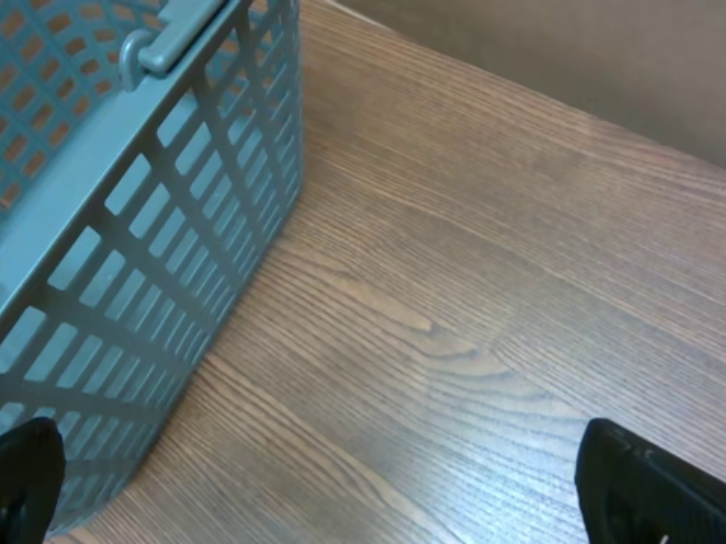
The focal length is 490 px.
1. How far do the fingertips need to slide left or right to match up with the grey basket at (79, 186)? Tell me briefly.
2.9 in to the left, roughly.
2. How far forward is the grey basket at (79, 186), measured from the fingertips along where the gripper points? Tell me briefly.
3.2 in along the approach axis.
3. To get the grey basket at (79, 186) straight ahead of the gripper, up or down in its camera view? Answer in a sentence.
Move up in the image.
